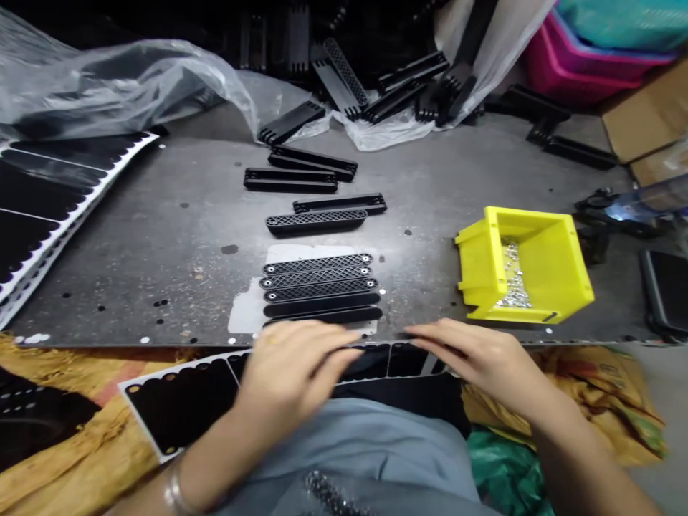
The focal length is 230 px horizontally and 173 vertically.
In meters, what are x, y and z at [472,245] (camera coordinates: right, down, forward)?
(0.177, -0.022, 0.321)

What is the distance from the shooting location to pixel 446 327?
0.242 m

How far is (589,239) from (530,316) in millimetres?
233

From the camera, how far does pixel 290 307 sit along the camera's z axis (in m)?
0.254

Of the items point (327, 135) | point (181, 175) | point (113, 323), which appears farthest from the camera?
point (327, 135)

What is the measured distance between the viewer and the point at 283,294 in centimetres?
25.9

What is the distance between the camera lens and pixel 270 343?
0.610ft

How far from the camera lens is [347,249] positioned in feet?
1.060

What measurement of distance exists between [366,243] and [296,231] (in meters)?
0.103

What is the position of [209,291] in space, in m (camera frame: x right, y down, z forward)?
(-0.170, 0.056, 0.281)

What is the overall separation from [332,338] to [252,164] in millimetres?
345

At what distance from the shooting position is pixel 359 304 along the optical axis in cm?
26.8

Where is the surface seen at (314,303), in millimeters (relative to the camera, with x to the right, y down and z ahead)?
(-34, 70, 259)

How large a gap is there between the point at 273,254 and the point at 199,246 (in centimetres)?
9.7

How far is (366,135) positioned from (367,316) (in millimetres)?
384

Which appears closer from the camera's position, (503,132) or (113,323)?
(113,323)

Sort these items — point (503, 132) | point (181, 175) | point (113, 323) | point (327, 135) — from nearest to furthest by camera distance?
point (113, 323) < point (181, 175) < point (327, 135) < point (503, 132)

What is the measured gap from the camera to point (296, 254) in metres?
0.311

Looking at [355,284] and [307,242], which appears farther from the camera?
[307,242]

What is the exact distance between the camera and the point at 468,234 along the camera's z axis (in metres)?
0.327

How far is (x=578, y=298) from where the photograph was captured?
268 mm

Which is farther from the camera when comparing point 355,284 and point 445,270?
point 445,270

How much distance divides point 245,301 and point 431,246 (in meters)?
0.279
